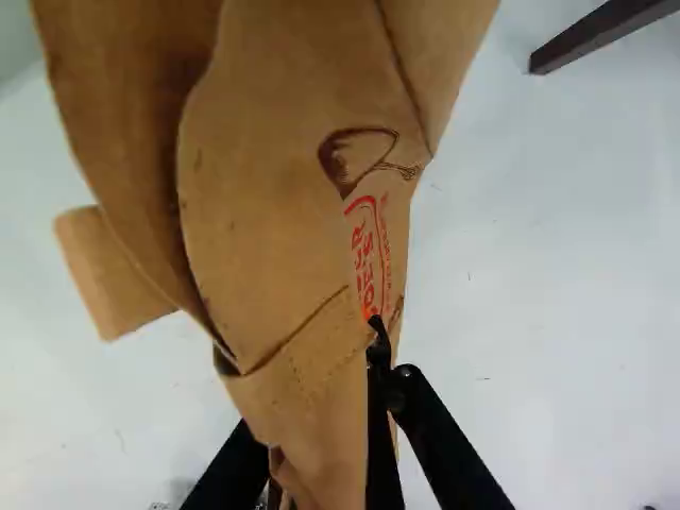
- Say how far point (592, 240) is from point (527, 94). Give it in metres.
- 0.326 metres
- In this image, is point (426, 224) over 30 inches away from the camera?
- No.
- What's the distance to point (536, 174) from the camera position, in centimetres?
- Looks like 47.7 centimetres.
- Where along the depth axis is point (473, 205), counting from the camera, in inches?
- Roughly 18.9 inches from the viewpoint.
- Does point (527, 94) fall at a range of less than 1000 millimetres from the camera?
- Yes.
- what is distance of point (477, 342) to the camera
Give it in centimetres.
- Estimated at 55.7 centimetres.
